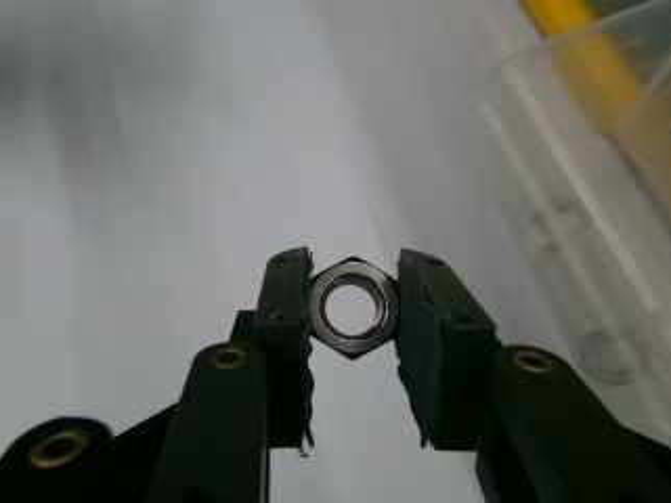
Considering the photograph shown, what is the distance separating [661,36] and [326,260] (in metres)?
0.16

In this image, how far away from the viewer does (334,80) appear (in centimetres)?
27.5

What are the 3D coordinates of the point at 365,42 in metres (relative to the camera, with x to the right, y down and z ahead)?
(0.018, -0.129, 0.282)

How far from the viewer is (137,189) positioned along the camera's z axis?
0.26m

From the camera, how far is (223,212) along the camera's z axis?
0.25 meters

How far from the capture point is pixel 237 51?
0.29 metres

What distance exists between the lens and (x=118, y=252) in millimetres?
249

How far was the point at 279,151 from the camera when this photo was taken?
26.1cm

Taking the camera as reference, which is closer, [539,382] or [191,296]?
[539,382]

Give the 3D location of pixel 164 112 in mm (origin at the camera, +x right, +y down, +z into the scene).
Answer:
(-107, -87, 279)

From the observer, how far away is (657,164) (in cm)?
21.8

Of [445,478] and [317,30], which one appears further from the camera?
[317,30]

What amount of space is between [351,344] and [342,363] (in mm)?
126

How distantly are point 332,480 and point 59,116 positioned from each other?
0.27m

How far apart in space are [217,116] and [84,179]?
0.09m

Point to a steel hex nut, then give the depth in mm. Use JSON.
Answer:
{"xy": [351, 307], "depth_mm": 226}

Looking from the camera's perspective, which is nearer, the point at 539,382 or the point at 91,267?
the point at 539,382

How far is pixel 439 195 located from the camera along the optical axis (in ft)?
0.80
